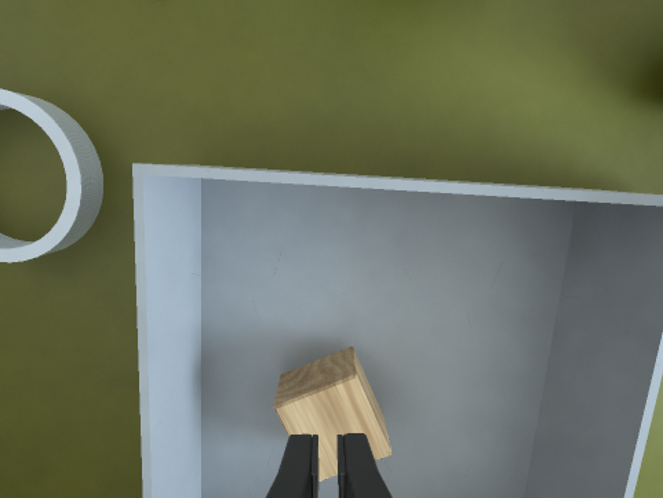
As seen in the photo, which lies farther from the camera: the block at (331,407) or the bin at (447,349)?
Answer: bin
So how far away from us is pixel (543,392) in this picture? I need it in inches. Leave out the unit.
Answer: 11.0
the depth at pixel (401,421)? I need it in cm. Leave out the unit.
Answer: 28.2
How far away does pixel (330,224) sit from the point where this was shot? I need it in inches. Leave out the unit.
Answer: 10.2
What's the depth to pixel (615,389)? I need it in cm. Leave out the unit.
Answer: 21.3
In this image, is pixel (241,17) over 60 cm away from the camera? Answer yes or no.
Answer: No
